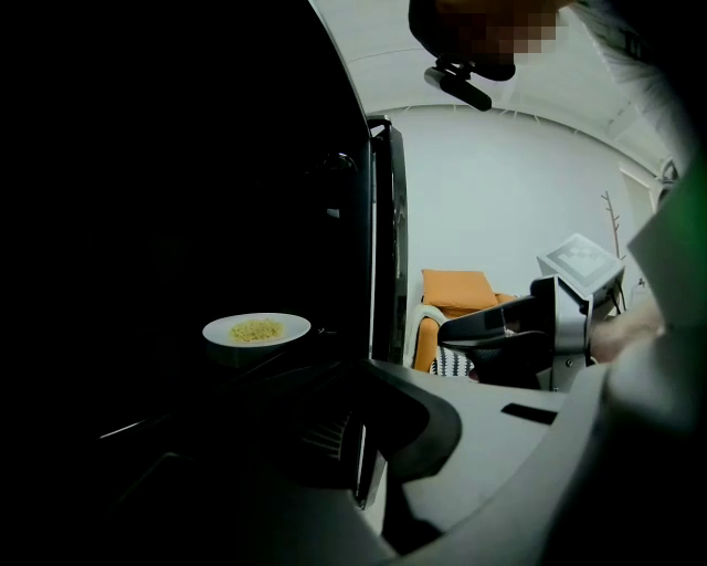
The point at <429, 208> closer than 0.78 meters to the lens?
No

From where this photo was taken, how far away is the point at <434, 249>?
Approximately 1.37 meters

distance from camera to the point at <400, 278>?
Approximately 0.26 meters

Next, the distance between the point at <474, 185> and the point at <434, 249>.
Approximately 0.75 meters

